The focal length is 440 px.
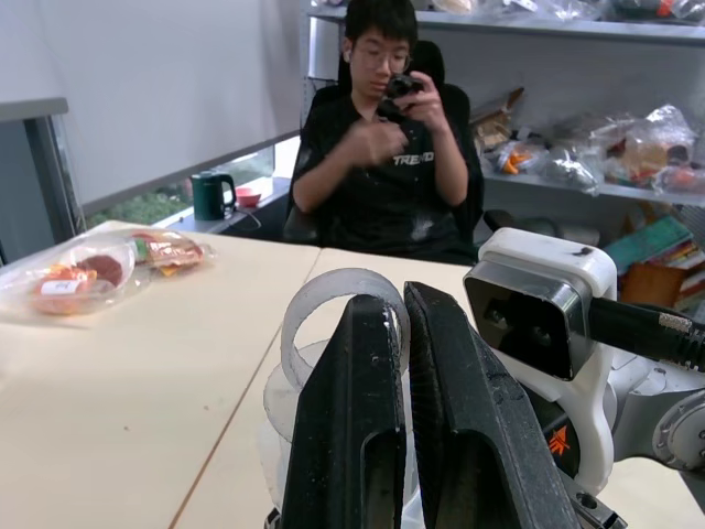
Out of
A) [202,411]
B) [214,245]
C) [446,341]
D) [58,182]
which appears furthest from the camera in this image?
[58,182]

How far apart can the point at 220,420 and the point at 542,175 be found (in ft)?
4.483

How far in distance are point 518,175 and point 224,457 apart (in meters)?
1.371

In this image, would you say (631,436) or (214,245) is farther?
(214,245)

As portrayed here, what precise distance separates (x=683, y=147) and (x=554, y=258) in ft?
5.023

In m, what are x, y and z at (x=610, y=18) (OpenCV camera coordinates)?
(0.730, -0.702, 1.206)

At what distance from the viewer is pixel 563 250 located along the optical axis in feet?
0.471

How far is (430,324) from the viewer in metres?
0.080

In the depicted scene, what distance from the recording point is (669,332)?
12.4 cm

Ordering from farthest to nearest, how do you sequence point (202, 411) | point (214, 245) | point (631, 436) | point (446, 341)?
point (214, 245)
point (202, 411)
point (631, 436)
point (446, 341)

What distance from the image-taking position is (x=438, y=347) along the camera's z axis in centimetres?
7.3

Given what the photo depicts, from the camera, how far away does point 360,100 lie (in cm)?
97.8

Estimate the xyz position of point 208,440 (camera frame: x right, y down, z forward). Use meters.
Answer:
(-0.115, 0.141, 0.353)

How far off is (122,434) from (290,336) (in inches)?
12.57

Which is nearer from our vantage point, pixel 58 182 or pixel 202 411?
pixel 202 411

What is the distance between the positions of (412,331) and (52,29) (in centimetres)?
101.4

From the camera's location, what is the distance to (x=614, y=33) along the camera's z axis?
120.4 centimetres

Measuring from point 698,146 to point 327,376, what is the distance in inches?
66.01

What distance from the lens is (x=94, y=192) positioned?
3.123 ft

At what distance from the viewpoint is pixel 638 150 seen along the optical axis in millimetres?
1330

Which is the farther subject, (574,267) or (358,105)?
(358,105)

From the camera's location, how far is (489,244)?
0.160 metres

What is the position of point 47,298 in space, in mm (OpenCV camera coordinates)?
(-321, 32, 458)
